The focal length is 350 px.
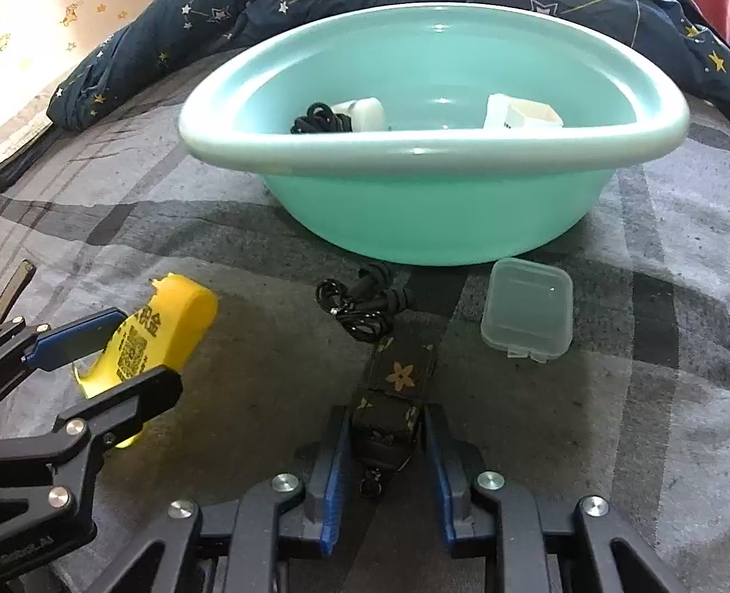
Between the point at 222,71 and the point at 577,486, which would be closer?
the point at 577,486

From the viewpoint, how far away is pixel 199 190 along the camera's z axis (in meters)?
0.253

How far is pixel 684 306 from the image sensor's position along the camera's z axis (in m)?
0.128

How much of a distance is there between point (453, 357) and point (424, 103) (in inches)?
8.75

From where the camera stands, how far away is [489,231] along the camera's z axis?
0.130 metres

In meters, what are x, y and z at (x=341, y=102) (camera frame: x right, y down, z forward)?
(-0.021, -0.158, 0.253)

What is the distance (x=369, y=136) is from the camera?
0.258 feet

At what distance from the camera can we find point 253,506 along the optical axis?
6.7 cm

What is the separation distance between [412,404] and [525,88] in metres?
0.251

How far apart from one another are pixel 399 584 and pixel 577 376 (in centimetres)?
11.0

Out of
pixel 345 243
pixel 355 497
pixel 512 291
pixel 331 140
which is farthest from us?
pixel 345 243

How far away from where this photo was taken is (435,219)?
12.4cm

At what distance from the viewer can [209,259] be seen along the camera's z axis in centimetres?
20.3

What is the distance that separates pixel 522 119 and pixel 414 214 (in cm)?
13.3

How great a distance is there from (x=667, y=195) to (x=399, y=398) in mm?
246

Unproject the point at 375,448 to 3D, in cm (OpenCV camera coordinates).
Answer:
(0.3, 5.2, 11.3)

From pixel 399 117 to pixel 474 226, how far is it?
177mm

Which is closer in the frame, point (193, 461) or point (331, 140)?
point (331, 140)

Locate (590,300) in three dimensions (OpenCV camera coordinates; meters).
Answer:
(0.108, 0.000, 0.143)

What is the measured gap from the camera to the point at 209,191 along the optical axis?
0.248m

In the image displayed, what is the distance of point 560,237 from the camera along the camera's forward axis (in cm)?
16.7

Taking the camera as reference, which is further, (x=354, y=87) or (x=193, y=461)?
(x=354, y=87)

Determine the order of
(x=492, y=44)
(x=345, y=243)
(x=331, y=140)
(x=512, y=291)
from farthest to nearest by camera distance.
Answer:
(x=492, y=44) → (x=345, y=243) → (x=512, y=291) → (x=331, y=140)
